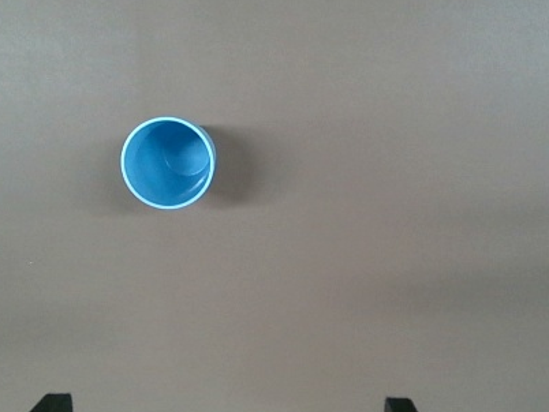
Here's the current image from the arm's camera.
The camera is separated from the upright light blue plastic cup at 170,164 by 0.545 m.
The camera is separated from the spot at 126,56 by 0.528 m.
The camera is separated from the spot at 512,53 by 0.527 m.
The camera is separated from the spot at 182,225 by 0.560 m.
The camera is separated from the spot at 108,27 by 0.522 m.
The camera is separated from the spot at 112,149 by 0.545 m.
